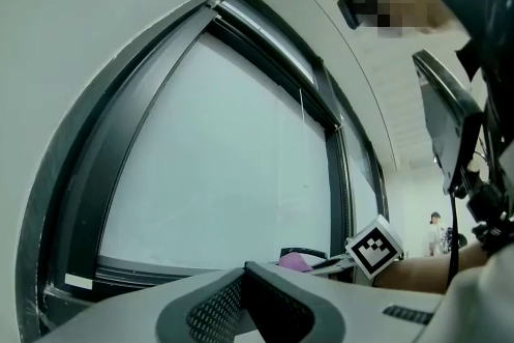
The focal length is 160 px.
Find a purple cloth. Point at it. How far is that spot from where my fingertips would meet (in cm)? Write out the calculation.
Where the fingertips would meet: pixel (252, 263), depth: about 11.0 cm
Purple cloth: pixel (293, 260), depth: about 29.8 cm
Forward = object depth - fingertip depth = 29.8 - 11.0 = 18.8 cm
Right of the fingertips: about 9.8 cm
Down from the fingertips: about 9.0 cm
Total distance = sqrt(forward^2 + right^2 + down^2) = sqrt(18.8^2 + 9.8^2 + 9.0^2) = 23.0 cm
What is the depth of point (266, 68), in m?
0.53
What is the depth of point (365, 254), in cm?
18.5
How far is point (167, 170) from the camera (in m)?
0.29
